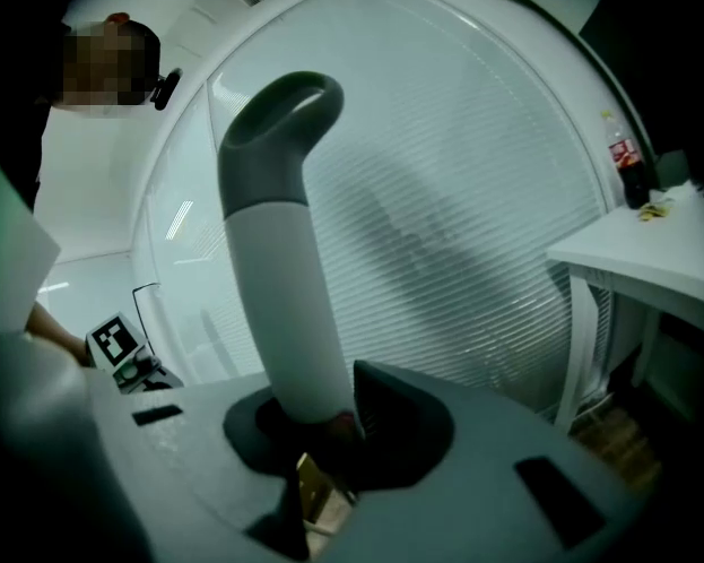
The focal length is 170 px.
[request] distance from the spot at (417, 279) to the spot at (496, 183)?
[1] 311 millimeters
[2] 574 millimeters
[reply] [1]
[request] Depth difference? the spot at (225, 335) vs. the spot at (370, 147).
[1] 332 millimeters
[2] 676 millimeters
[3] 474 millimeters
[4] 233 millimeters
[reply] [1]
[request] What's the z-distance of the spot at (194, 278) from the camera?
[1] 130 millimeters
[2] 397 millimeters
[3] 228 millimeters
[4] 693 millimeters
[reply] [4]
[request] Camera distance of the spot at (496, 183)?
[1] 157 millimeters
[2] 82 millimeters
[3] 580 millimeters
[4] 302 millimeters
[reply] [4]
